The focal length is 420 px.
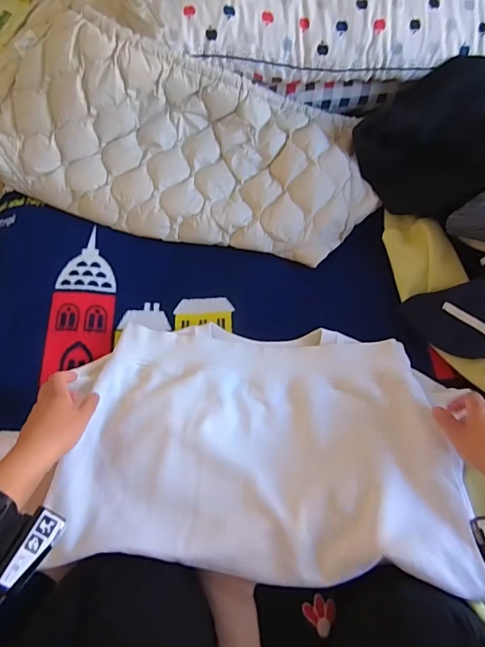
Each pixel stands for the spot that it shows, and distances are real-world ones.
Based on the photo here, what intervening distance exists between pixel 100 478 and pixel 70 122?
549 millimetres

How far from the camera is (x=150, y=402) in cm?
57.7

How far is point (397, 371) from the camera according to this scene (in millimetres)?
615

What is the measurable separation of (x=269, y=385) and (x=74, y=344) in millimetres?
303

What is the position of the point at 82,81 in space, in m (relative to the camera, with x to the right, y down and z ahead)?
(-0.254, -0.383, 0.627)

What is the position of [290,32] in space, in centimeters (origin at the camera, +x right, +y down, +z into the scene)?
(7.8, -47.7, 65.3)

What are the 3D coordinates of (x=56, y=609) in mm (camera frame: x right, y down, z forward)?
(-215, 328, 509)

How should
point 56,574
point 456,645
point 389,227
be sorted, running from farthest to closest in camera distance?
point 389,227
point 56,574
point 456,645

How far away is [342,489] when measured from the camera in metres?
0.541

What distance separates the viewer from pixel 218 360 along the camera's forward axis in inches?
24.72

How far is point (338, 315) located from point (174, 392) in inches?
11.47

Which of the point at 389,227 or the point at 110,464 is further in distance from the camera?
the point at 389,227

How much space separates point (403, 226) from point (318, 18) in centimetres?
36.7

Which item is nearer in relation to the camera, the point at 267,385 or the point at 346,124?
the point at 267,385

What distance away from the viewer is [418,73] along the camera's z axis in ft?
2.326

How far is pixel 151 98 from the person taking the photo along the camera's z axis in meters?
0.671

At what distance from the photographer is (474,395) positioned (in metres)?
0.530

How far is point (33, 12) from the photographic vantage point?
672 millimetres

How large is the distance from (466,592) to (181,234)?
1.975ft

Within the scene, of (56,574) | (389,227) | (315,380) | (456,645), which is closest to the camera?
(456,645)

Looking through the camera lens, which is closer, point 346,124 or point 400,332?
point 400,332

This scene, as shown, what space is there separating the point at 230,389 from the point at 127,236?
0.327 m

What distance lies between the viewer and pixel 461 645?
1.472 ft
